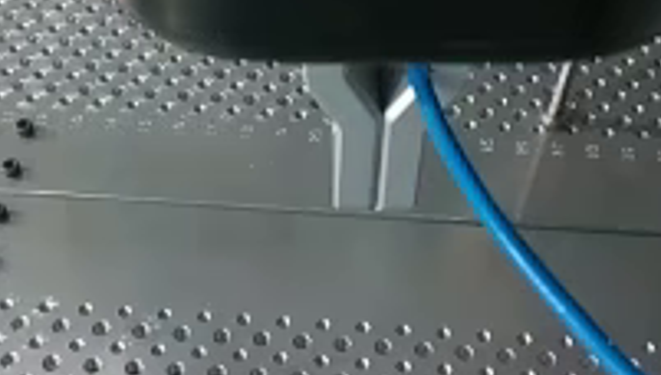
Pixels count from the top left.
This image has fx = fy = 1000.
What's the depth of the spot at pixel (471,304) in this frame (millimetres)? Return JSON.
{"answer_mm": 513}
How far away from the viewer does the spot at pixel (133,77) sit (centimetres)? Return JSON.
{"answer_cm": 59.9}
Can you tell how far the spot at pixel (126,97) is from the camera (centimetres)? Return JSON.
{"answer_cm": 58.9}
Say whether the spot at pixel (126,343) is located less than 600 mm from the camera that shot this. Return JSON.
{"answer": true}
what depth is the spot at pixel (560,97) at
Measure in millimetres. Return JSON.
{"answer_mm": 576}
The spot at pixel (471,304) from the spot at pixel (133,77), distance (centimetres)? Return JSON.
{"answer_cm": 24.5}
